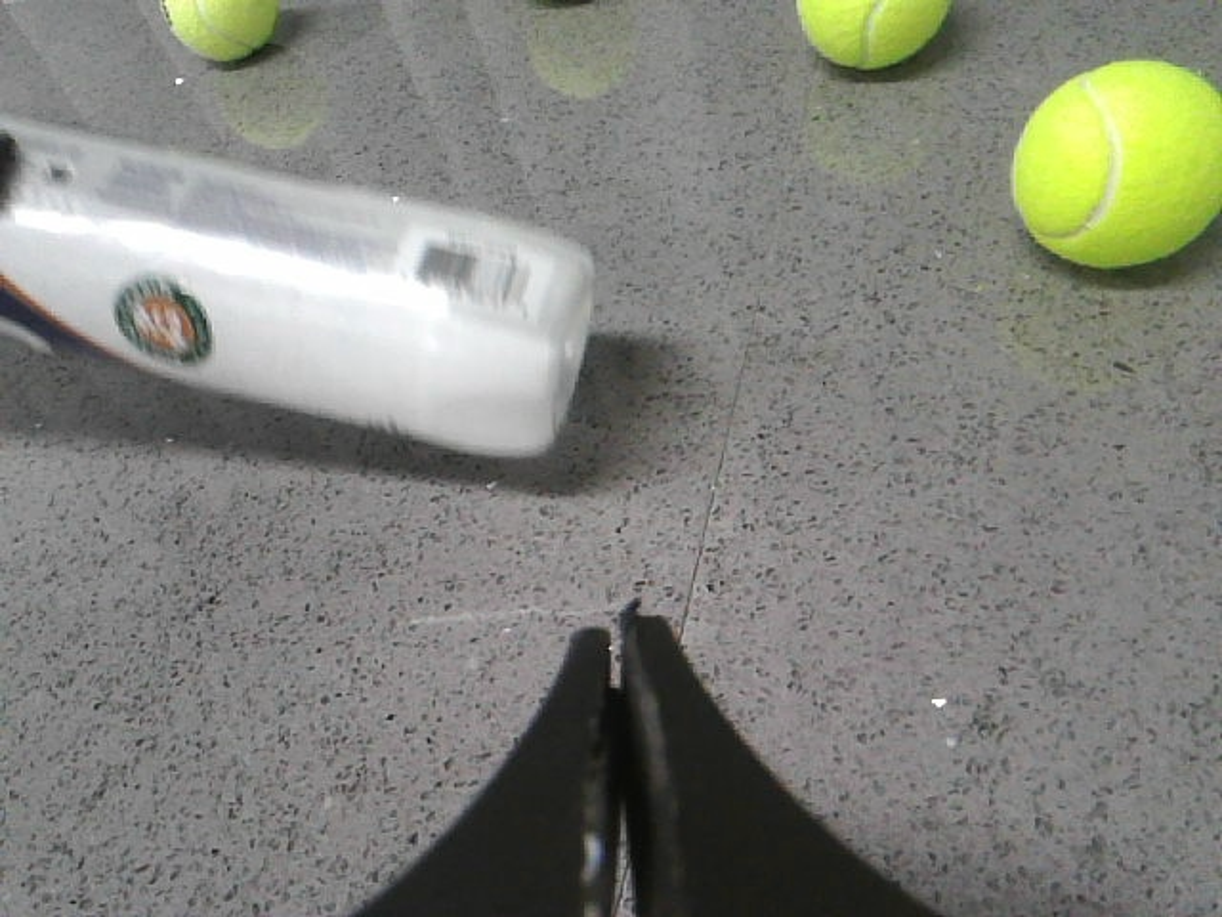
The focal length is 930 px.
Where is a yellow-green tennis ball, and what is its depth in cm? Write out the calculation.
Location: (1117, 153)
Opposite edges: (1116, 63), (1116, 266)
Size in the image = 266 - 63 = 203 px
Real size ≈ 6.4 cm
Depth = focal length × real size / size in the image = 930 × 6.4 / 203 = 29.3 cm
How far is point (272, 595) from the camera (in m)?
0.317
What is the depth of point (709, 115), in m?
0.454
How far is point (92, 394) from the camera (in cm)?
42.0
